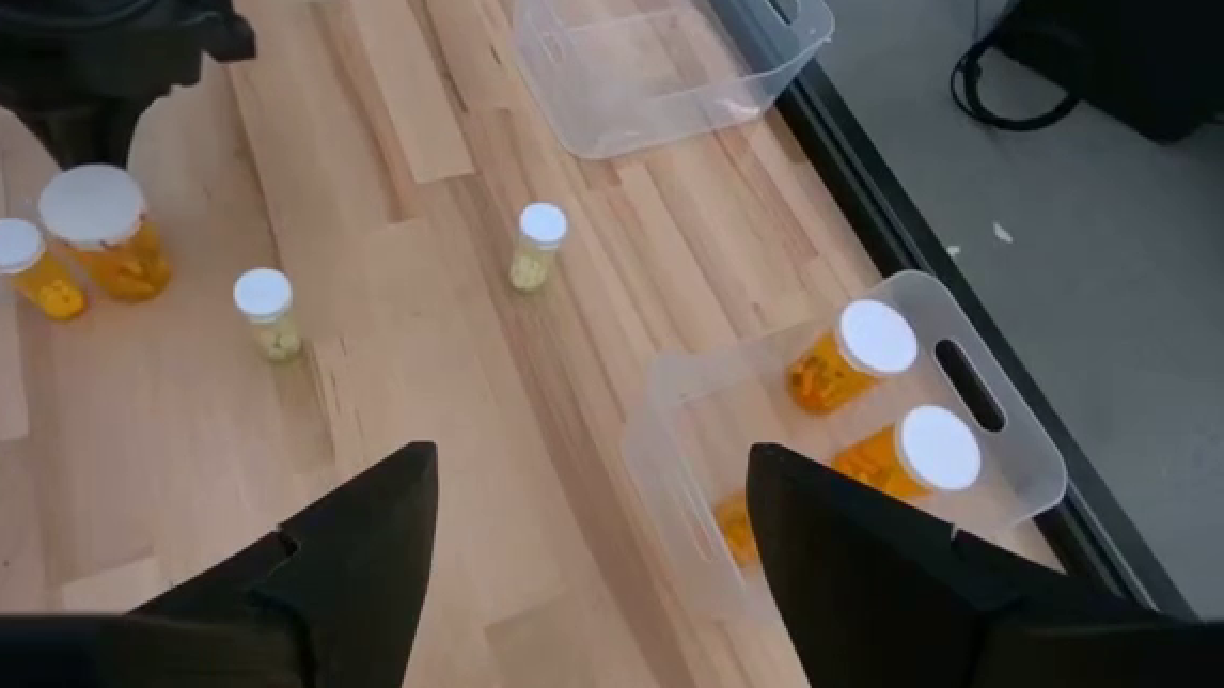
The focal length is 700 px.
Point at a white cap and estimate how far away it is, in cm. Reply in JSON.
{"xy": [936, 443], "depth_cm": 35.5}
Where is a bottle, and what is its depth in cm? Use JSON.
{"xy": [11, 246], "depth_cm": 32.1}
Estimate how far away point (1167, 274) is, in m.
1.831
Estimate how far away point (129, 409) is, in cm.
36.0
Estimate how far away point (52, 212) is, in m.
0.319
